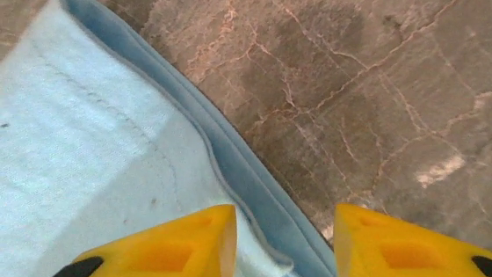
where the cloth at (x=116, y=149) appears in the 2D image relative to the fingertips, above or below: above
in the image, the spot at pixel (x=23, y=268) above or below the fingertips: below
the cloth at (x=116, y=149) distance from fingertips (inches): 2.7
